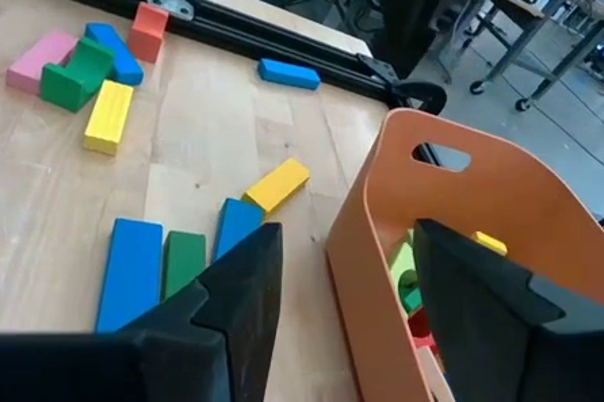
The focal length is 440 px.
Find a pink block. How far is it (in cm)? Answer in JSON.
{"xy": [52, 48], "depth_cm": 35.3}
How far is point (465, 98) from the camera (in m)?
3.05
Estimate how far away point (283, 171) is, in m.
0.37
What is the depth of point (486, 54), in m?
3.84
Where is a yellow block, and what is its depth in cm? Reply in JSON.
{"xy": [103, 131], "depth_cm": 31.2}
